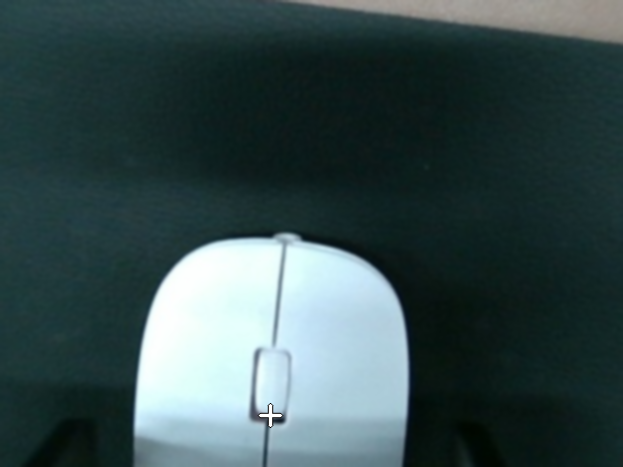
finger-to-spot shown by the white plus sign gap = 0.023 m.
